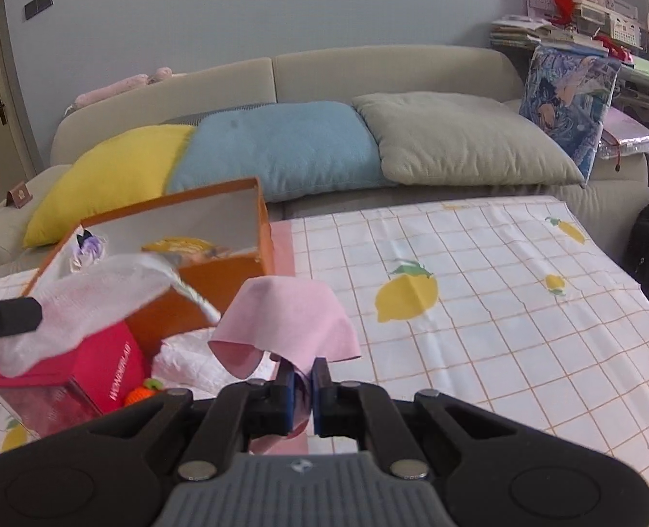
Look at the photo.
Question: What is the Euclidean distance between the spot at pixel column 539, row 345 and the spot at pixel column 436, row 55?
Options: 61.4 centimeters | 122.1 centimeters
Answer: 122.1 centimeters

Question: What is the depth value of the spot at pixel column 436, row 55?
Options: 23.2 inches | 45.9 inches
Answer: 45.9 inches

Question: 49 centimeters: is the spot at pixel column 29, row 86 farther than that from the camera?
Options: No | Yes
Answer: Yes

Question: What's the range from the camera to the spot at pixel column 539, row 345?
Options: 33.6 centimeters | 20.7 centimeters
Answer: 33.6 centimeters

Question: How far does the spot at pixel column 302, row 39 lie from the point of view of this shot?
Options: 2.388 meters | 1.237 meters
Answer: 1.237 meters

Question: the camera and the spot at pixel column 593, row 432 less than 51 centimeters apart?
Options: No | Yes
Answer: Yes

